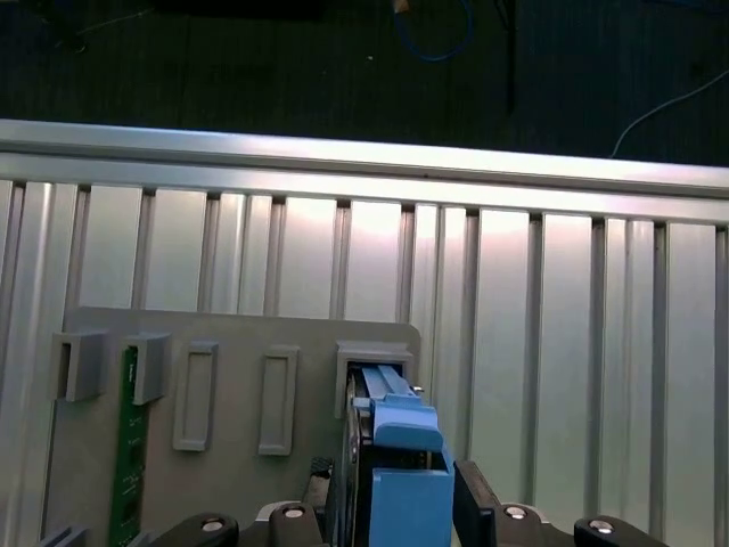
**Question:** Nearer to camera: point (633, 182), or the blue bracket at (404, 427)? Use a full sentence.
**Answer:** Checking point (633, 182) against the blue bracket at (404, 427), the one with less depth is the blue bracket at (404, 427).

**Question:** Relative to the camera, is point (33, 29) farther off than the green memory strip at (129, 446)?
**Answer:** Yes

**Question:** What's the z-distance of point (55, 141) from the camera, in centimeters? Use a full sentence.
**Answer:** From the lens, point (55, 141) is about 27.2 cm away.

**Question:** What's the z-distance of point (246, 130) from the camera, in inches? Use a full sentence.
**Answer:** Point (246, 130) sits 43.5 in from the camera.

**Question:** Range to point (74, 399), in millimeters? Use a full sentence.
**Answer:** The camera is separated from point (74, 399) by 235 mm.

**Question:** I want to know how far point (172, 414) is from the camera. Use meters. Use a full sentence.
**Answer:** Relative to the camera, point (172, 414) sits at a depth of 0.257 m.

